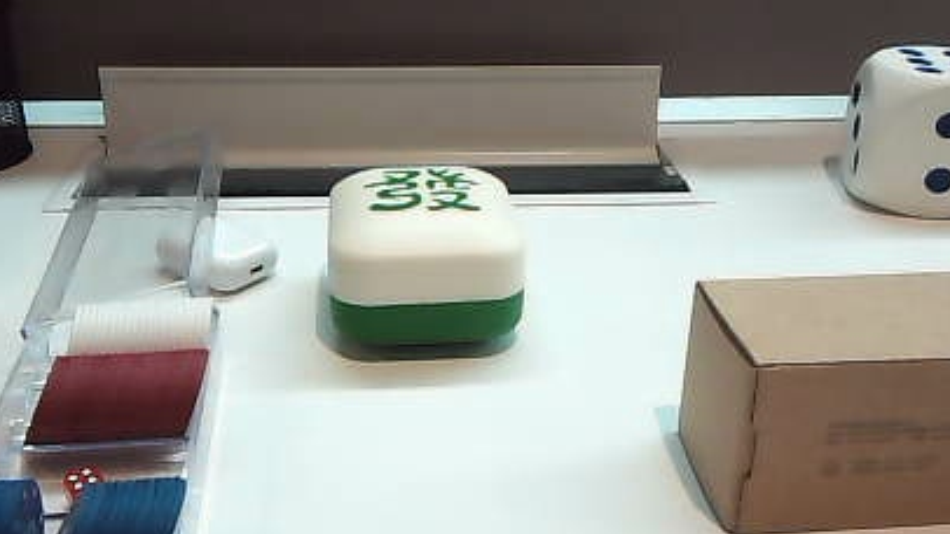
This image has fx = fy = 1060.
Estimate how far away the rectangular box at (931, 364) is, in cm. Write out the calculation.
Actual size ~ 8.8 cm
Opposite edges: (928, 274), (937, 520)
Apparent size = sqrt((937 - 928)**2 + (520 - 274)**2) = 246 px
Distance = focal length * actual size / apparent size = 1060 * 8.8 / 246 = 37.9 cm
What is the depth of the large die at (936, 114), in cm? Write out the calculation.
Actual size ~ 10.0 cm
Opposite edges: (923, 217), (945, 47)
Apparent size = sqrt((945 - 923)**2 + (217 - 47)**2) = 171 px
Distance = focal length * actual size / apparent size = 1060 * 10.0 / 171 = 62.0 cm
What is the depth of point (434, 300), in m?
0.454
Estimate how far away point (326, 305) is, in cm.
51.4
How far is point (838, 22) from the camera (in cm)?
73.2
